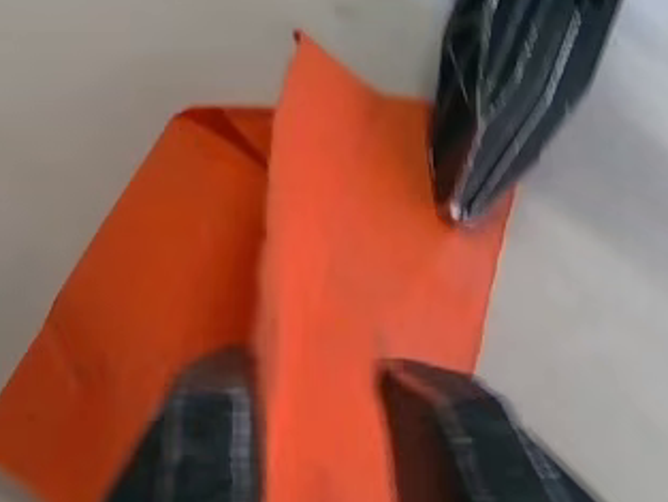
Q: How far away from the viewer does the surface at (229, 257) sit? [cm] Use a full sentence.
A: From where the picture was taken, the surface at (229, 257) is about 13.3 centimeters away.
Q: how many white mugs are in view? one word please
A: zero
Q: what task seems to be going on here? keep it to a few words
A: handling or folding an orange sheet
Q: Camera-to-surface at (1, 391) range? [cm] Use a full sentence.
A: The surface at (1, 391) appears at a camera distance of 10.6 centimeters.
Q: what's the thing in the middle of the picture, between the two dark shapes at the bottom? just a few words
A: a folded orange sheet, maybe cloth or paper
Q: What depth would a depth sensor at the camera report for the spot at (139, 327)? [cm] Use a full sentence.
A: The distance between the lens and the spot at (139, 327) is 11.9 centimeters.
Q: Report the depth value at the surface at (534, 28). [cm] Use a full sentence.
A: The surface at (534, 28) appears at a camera distance of 18.1 centimeters.
